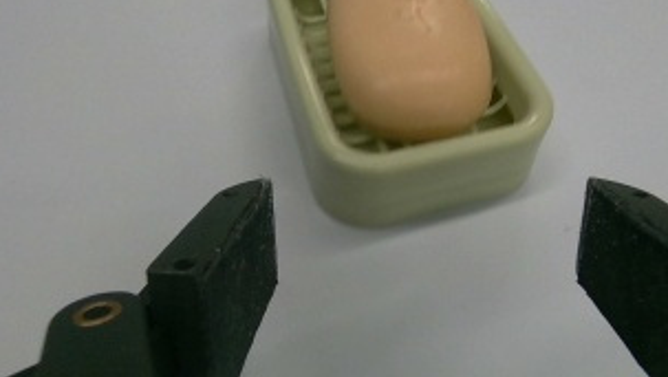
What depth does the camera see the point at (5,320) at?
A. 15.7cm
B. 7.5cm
A
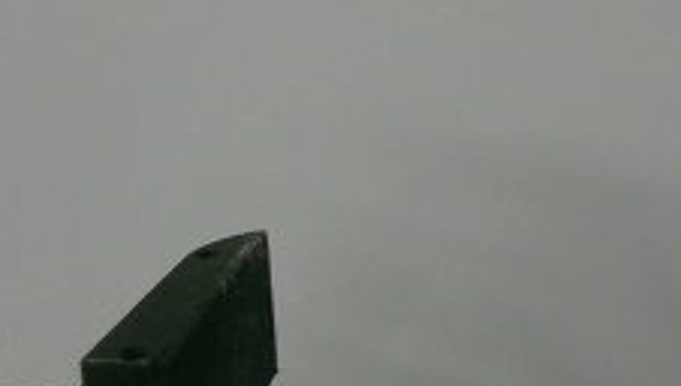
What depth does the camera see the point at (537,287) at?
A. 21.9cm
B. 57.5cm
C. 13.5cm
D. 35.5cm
C
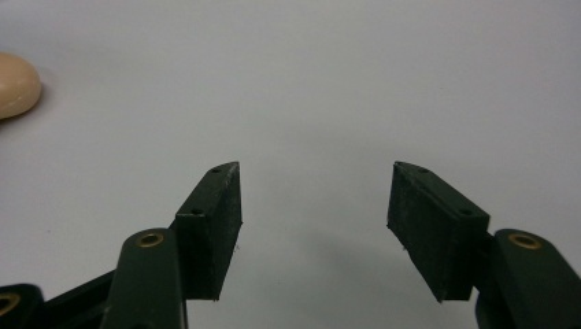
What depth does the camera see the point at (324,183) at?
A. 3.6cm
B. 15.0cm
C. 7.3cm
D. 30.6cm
B
